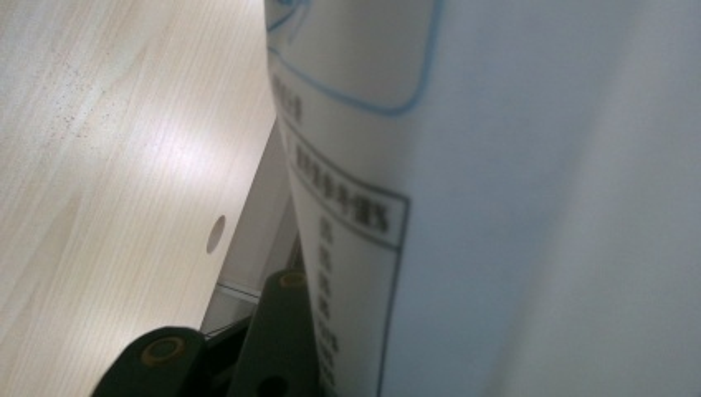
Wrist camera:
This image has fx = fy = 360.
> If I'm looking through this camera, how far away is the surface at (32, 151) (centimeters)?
Depth: 15.2cm.
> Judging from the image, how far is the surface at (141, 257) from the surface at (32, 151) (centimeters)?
Around 17.1cm, point to point.
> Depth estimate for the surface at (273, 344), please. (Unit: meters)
About 0.070m from the camera.
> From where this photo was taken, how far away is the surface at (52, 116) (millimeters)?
155mm or so.
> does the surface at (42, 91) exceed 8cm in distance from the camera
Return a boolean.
true
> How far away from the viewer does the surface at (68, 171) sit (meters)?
Estimated at 0.178m.
